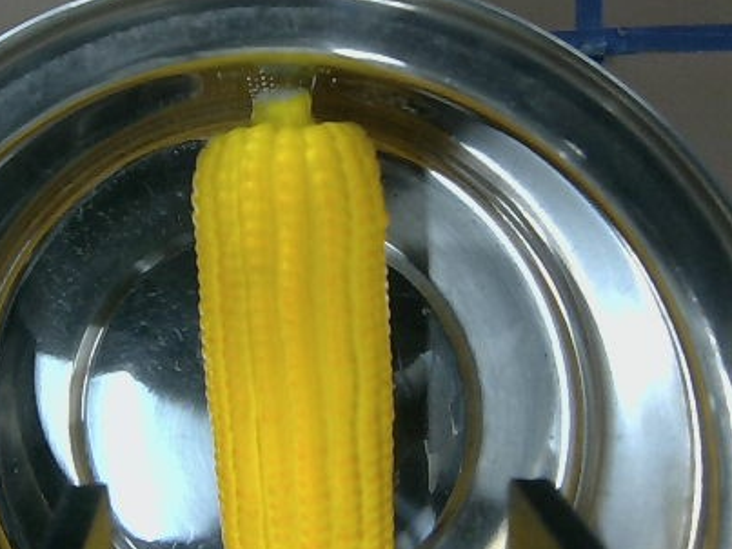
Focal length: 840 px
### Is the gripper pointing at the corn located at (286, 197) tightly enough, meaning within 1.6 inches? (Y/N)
N

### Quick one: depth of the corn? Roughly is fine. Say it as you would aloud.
nine inches

